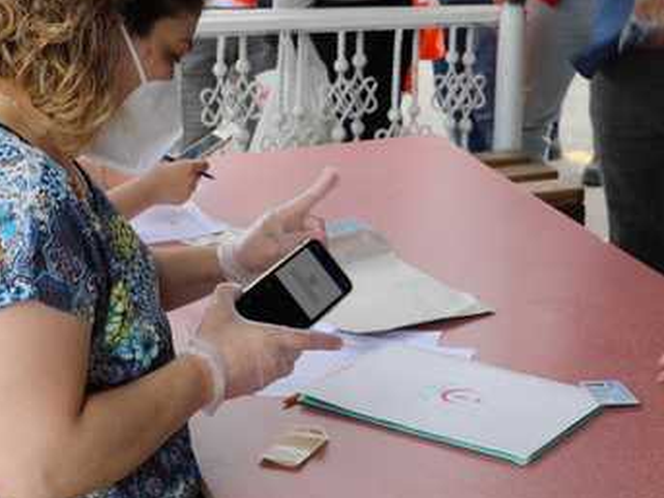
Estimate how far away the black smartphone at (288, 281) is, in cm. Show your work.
Edge pixels: (239, 316), (328, 248)
Physical size across the view ≈ 14.0 cm
Size in pixels = sqrt((328 - 239)^2 + (316 - 248)^2) = 112 px
Focal length ≈ 1480 px
Depth = focal length * physical size / size in pixels = 1480 * 14.0 / 112 = 185.0 cm
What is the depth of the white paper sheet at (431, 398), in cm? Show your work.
Edge pixels: (297, 395), (600, 411)
Physical size across the view ≈ 37.5 cm
Size in pixels = sqrt((600 - 297)^2 + (411 - 395)^2) = 303 px
Depth = focal length * physical size / size in pixels = 1480 * 37.5 / 303 = 183.2 cm
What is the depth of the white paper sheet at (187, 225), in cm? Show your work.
Edge pixels: (133, 228), (229, 225)
Physical size across the view ≈ 15.7 cm
Size in pixels = sqrt((229 - 133)^2 + (228 - 225)^2) = 96 px
Depth = focal length * physical size / size in pixels = 1480 * 15.7 / 96 = 242.0 cm
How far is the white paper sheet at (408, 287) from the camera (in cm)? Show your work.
Edge pixels: (330, 312), (488, 312)
Physical size across the view ≈ 23.4 cm
Size in pixels = 488 - 330 = 158 px
Depth = focal length * physical size / size in pixels = 1480 * 23.4 / 158 = 219.2 cm
